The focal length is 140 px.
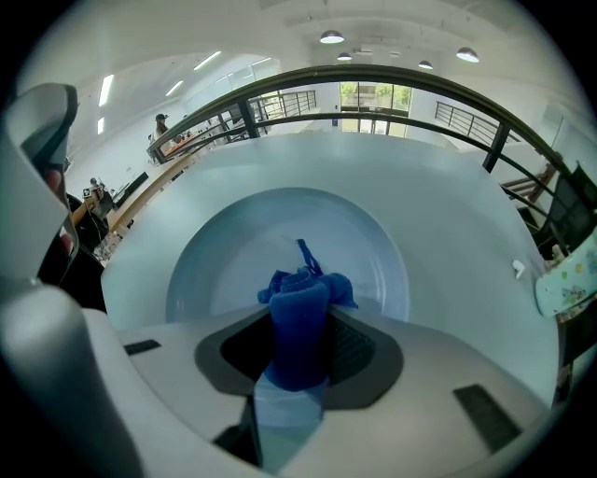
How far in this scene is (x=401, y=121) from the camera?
47.4 cm

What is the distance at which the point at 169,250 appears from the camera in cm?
20.8

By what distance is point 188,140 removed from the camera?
1.515 metres

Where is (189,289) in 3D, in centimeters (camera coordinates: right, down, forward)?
(-13.4, 6.9, 13.9)

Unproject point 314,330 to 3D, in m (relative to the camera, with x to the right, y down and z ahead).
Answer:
(0.010, 0.062, 0.078)

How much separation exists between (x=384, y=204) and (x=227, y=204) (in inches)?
11.17

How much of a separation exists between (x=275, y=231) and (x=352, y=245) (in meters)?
0.101

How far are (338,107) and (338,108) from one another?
5.7 cm

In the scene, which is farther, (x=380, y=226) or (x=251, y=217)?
(x=251, y=217)

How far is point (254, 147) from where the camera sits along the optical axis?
480mm

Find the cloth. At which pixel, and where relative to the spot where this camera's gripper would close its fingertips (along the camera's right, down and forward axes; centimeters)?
(300, 313), offset (0.8, -0.5, -3.0)

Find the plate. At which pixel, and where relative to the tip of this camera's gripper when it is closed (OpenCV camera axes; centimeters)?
(281, 229), offset (-1.7, -5.9, 8.3)

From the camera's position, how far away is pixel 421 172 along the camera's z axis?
23.9cm

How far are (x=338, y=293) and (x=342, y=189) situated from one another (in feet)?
0.604

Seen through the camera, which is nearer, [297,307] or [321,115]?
[297,307]

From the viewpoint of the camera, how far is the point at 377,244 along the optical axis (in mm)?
135

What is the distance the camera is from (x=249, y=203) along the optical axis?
0.199m

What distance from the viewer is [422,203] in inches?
7.30

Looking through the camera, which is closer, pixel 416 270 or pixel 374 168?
pixel 416 270
